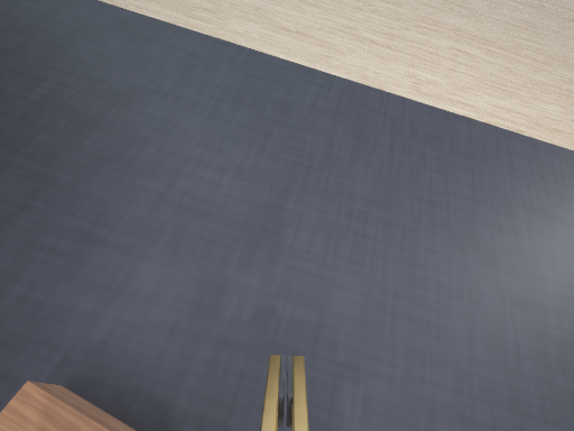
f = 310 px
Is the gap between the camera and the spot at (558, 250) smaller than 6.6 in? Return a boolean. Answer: False
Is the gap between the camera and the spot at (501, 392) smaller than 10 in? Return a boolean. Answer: True
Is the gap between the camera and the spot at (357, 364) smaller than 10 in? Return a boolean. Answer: True
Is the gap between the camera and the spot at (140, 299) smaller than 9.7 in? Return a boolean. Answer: True
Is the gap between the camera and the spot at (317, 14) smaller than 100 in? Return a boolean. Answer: True
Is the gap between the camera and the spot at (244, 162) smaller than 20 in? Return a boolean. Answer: True
